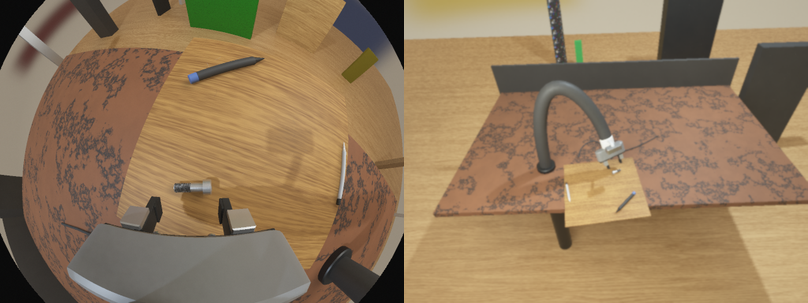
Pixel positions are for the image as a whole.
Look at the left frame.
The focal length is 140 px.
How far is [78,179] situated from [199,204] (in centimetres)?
23.8

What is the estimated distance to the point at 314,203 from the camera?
14.0 centimetres

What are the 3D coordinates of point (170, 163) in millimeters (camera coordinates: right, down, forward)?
(-40, 16, 168)

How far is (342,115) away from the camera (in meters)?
0.152

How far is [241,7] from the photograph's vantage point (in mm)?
692

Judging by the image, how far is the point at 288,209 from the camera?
0.145 metres

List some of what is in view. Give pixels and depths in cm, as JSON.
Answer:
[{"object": "marker", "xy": [223, 68], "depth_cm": 16.9}, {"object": "bolt", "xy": [194, 187], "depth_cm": 14.6}, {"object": "pen", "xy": [341, 176], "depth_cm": 13.4}]

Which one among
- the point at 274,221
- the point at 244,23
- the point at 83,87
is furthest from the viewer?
the point at 244,23

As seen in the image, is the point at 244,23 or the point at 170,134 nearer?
the point at 170,134

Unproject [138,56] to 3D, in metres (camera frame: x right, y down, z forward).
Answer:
(-0.130, -0.195, 0.209)

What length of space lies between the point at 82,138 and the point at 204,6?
159.4cm

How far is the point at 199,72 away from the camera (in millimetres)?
169

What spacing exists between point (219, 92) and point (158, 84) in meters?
0.097

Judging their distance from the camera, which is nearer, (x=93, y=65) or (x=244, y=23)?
(x=93, y=65)

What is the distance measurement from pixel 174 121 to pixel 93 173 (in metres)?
0.169

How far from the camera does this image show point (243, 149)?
162 millimetres

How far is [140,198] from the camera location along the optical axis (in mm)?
165

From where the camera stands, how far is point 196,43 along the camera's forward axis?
0.198 metres
